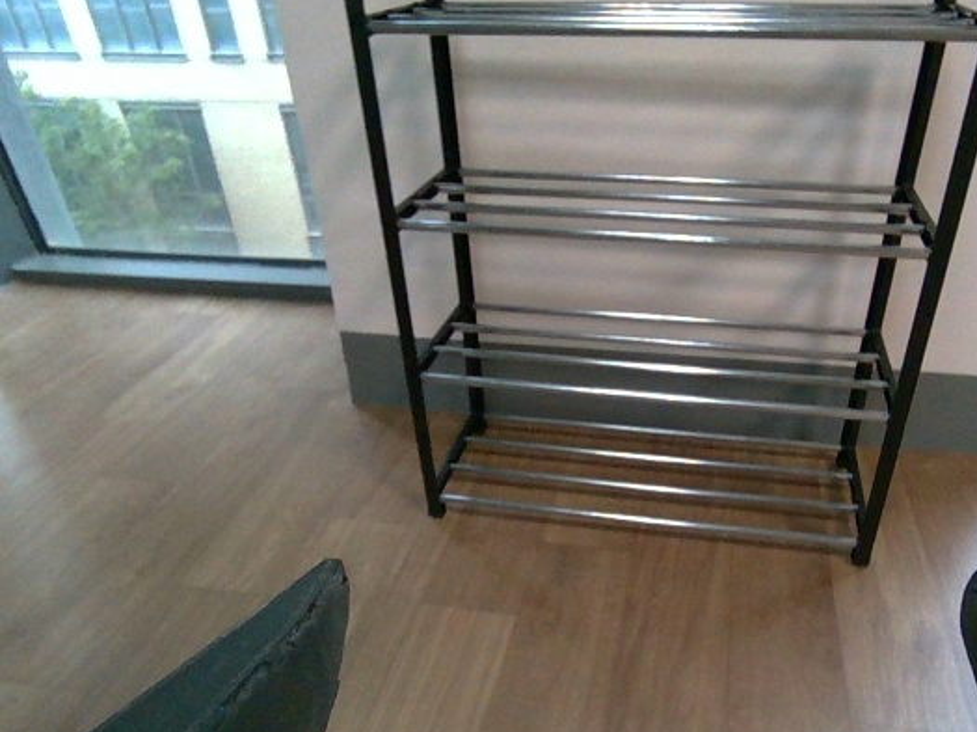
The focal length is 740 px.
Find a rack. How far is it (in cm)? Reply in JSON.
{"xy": [615, 462], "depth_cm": 96.1}
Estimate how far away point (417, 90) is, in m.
0.808
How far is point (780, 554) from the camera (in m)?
0.819
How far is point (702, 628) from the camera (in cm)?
73.4
